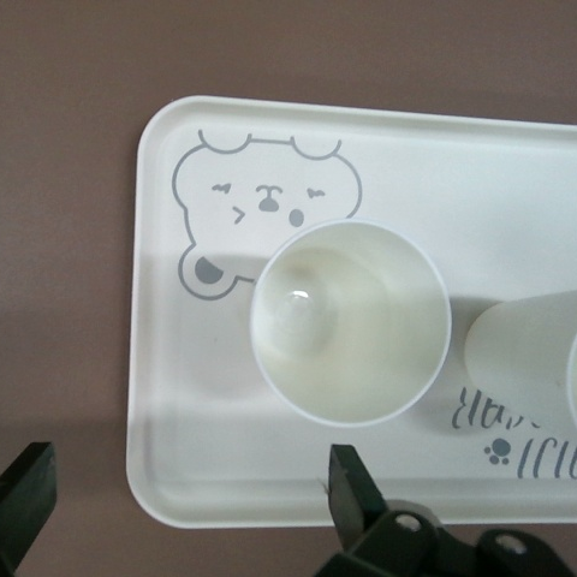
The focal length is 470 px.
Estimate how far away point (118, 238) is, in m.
0.246
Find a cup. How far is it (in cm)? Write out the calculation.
Pixel: (350, 313)
Edge pixels: (250, 322), (450, 322)
Size in pixels = 450 − 250 = 200 px
True size ≈ 9.9 cm
Distance = focal length × true size / size in pixels = 470 × 9.9 / 200 = 23.3 cm
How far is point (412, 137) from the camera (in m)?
0.258
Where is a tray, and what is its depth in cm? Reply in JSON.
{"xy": [499, 197], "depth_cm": 26.3}
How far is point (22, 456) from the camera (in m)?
0.137
